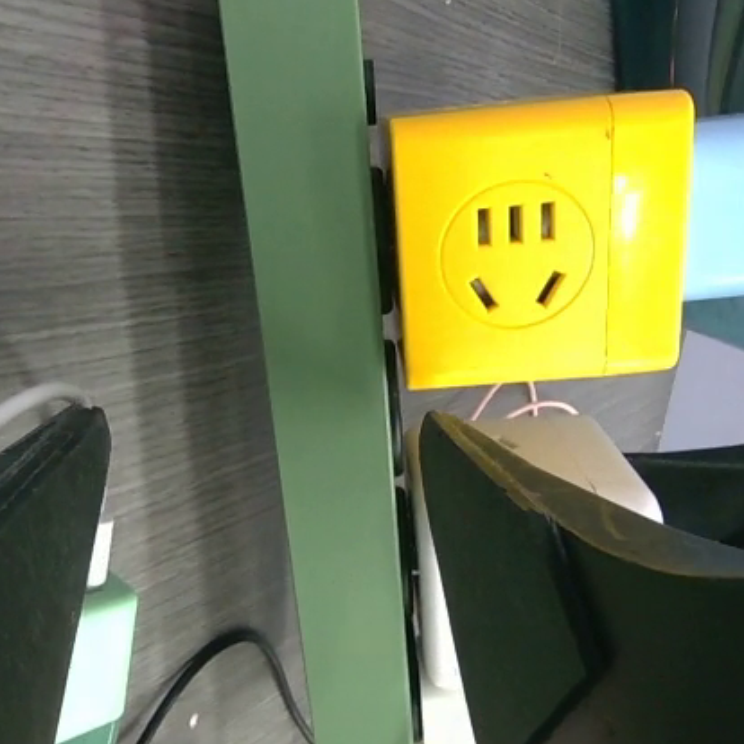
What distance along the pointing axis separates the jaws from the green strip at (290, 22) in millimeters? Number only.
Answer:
53
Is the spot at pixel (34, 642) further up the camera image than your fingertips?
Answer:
no
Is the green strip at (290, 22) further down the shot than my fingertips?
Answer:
no
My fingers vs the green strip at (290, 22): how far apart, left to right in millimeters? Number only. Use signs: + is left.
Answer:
-6
